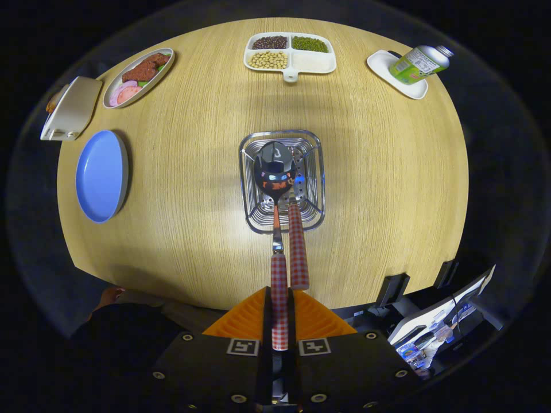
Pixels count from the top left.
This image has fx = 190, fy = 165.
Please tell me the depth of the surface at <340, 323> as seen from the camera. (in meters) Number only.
0.080
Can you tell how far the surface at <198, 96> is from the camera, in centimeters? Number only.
24.5
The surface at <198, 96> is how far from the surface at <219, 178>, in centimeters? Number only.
17.4
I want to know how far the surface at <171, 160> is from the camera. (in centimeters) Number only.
26.8
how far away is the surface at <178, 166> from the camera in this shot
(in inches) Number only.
10.6
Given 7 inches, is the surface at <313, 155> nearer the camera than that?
No.
